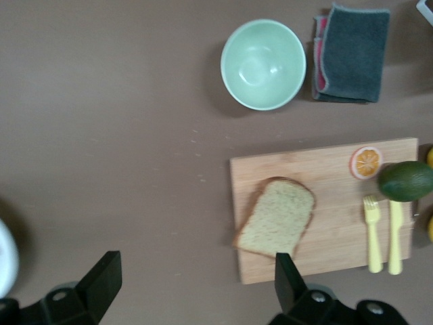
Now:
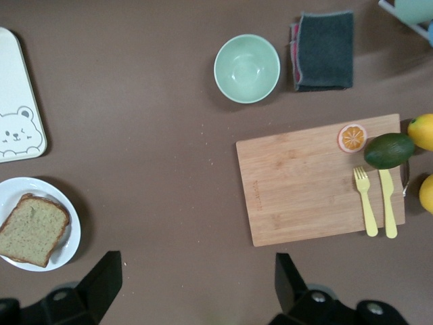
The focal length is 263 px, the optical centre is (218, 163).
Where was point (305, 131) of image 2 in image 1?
[318, 149]
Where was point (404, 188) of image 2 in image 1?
[413, 220]
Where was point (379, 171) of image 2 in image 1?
[390, 202]
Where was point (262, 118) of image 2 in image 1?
[269, 129]
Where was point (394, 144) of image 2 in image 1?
[419, 175]
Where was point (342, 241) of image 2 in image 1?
[340, 276]
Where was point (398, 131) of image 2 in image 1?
[415, 159]
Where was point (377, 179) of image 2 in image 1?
[386, 210]
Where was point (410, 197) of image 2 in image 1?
[418, 229]
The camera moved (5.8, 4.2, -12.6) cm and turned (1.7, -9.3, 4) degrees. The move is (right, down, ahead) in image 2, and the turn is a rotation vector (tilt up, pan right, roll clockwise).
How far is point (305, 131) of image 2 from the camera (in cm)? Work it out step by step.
Match in image 1: (318, 149)
Lens distortion: small
Without the rotation = (318, 149) rotated by (-1.7, 9.3, -4) degrees = (369, 147)
Parallax in x = 369 − 305 = 64 px
Pixels from centre = 369 − 218 = 151 px
Depth = (focal length × move right − pixels from centre × move ahead) ÷ parallax = (263 × 5.8 − 151 × (-12.6)) ÷ 64 = (1525.4 − (-1902.6)) ÷ 64 = 3428 ÷ 64 = 53.6 cm
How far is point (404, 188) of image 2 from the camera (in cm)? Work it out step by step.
Match in image 1: (413, 220)
Lens distortion: small
Without the rotation = (413, 220) rotated by (-1.7, 9.3, -4) degrees = (495, 220)
Parallax in x = 495 − 404 = 91 px
Pixels from centre = 495 − 218 = 277 px
Depth = (focal length × move right − pixels from centre × move ahead) ÷ parallax = (263 × 5.8 − 277 × (-12.6)) ÷ 91 = (1525.4 − (-3490.2)) ÷ 91 = 5015.6 ÷ 91 = 55.1 cm
